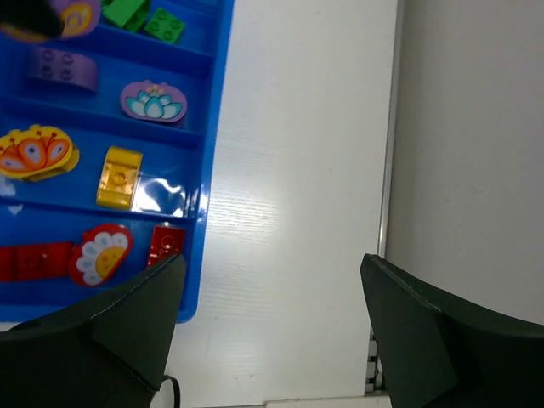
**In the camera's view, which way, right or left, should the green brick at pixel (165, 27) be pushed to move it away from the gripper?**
left

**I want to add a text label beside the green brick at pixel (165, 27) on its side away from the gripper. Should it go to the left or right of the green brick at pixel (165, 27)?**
left

